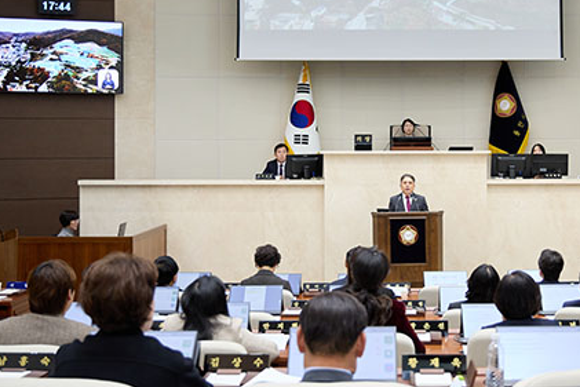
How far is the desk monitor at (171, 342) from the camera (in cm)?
301.2
